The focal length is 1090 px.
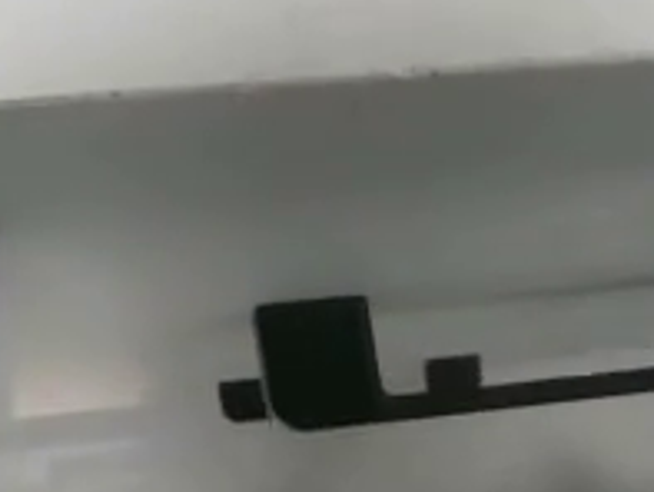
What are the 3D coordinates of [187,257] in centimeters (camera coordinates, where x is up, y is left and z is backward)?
(-0.2, 2.0, -15.3)

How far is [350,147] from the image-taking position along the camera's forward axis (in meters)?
0.12

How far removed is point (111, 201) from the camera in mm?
127

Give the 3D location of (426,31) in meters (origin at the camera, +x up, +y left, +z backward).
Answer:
(0.020, -0.009, -0.107)

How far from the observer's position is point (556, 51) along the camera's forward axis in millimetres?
107

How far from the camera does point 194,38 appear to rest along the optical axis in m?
0.10

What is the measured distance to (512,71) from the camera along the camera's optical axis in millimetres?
107

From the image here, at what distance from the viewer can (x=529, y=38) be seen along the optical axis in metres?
0.11

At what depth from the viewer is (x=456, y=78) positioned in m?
0.11

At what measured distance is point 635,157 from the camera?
0.14 metres

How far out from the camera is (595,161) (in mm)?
135

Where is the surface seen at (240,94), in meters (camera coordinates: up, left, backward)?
(0.014, 0.008, -0.104)
